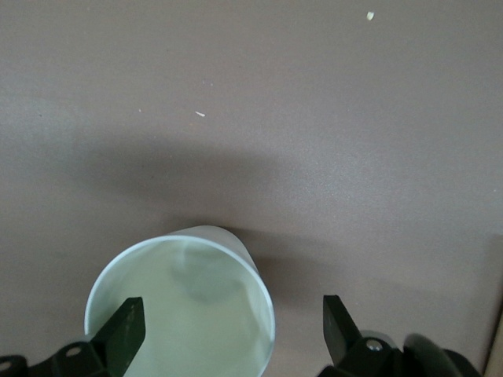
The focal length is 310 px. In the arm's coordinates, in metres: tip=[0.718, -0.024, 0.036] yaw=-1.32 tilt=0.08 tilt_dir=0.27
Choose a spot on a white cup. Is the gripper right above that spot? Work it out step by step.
White cup: pixel (210, 326)
Going straight down, the gripper lands at: (236, 278)
Error right in the picture ≈ -0.016 m
Error up in the picture ≈ -0.025 m
Picture right, in the arm's axes = (cos(yaw), sin(yaw)) = (cos(-1.32), sin(-1.32)) = (0.248, -0.969)
Picture up, in the arm's axes = (-sin(yaw), cos(yaw)) = (0.969, 0.248)
Move = error right * picture right + error up * picture up = -0.016 * (0.248, -0.969) + (-0.025) * (0.969, 0.248) = (-0.028, 0.009) m
Goal = tip + move = (0.718, -0.024) + (-0.028, 0.009) = (0.690, -0.015) m
Length of the move = sqrt((-0.028)^2 + 0.009^2) = 0.029 m
Lined up (within 0.02 m)? 0.029 >= 0.02, so no
